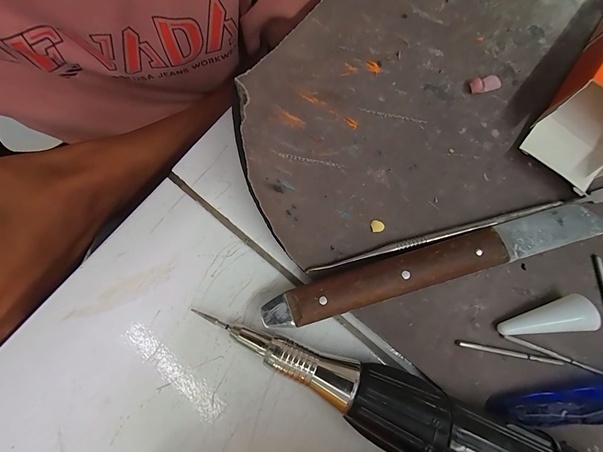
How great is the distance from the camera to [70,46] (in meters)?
0.202

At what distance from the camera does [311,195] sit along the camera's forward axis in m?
0.130

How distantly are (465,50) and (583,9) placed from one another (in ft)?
0.241

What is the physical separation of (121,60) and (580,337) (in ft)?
1.043

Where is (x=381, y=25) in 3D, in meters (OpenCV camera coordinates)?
(0.040, -0.101, 0.145)

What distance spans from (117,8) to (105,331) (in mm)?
191

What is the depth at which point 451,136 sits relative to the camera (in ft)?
0.446

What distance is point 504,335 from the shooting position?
0.395 ft

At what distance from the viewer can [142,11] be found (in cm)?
18.7

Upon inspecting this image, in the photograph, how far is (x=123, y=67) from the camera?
22.1cm

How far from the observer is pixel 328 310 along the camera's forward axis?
108mm

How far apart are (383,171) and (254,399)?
0.114 m

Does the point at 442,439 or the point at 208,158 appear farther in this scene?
the point at 208,158

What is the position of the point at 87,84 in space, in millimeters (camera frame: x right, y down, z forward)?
(-182, -121, 244)

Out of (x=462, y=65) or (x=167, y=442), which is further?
(x=462, y=65)

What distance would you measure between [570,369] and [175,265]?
17.5cm

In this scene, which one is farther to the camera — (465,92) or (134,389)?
(465,92)

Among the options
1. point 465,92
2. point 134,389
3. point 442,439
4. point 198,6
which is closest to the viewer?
point 442,439

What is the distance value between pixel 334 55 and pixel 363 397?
0.150 m

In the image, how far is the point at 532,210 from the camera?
0.413 ft

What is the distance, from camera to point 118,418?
11.6 cm

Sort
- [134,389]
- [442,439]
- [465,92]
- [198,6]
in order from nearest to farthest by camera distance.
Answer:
[442,439]
[134,389]
[465,92]
[198,6]

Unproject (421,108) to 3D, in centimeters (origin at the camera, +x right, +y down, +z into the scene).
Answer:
(5.8, -5.7, 13.8)
